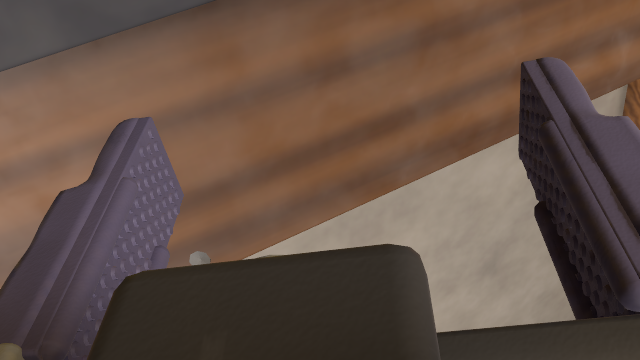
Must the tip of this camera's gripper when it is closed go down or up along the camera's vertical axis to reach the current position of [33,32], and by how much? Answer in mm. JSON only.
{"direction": "up", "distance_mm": 48}

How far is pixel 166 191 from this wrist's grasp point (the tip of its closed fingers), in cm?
4.9

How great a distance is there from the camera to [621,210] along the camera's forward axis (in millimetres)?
98

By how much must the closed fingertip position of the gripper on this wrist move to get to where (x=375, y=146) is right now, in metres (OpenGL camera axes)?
(0.031, 0.009, -0.215)

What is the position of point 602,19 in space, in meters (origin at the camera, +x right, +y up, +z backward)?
(0.195, 0.111, -0.404)

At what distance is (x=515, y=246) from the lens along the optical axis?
2064 mm

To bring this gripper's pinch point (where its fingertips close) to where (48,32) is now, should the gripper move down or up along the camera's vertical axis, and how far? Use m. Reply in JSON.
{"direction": "up", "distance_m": 0.048}

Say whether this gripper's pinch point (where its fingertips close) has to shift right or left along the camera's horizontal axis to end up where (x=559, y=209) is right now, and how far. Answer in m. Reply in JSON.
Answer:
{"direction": "right", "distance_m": 0.046}

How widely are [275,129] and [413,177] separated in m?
0.116

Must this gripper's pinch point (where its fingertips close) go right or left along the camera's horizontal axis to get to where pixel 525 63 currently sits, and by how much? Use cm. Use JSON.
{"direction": "right", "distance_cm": 4.5}

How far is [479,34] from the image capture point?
1.192 feet

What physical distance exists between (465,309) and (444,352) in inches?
85.44

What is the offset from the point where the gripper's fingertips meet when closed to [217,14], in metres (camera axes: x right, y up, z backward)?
(-0.055, 0.068, -0.128)

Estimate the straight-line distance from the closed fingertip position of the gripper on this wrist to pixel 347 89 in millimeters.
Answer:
188

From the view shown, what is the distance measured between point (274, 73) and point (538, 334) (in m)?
0.261

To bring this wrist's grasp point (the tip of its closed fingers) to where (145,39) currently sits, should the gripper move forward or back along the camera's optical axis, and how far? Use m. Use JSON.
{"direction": "forward", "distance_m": 0.119}

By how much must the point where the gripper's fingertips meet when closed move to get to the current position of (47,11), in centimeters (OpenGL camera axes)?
(-11.5, 5.6, -7.8)

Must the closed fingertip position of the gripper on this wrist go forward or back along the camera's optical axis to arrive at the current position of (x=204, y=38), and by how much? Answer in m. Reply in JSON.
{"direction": "forward", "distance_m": 0.131}

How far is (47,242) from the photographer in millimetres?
119

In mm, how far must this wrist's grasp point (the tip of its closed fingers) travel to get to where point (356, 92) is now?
192
